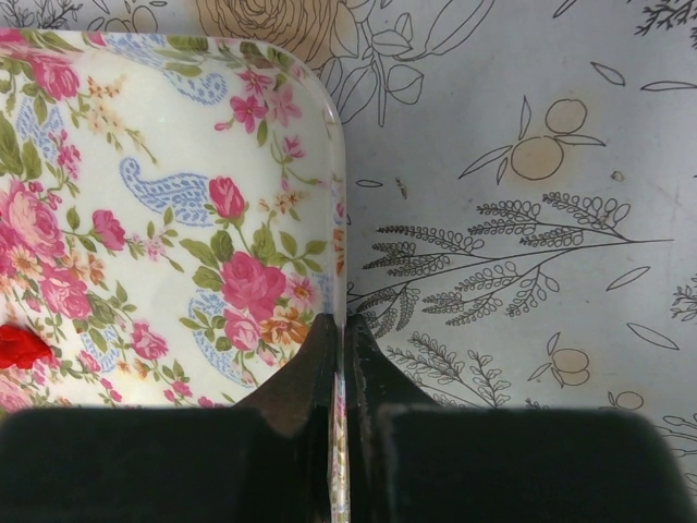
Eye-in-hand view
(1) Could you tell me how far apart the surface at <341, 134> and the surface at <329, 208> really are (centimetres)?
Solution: 2.1 centimetres
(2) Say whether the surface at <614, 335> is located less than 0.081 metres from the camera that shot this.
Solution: No
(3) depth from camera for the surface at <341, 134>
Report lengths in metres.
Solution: 0.123 metres
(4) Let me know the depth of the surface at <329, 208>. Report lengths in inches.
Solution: 5.2 inches
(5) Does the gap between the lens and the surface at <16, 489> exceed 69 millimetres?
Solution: No
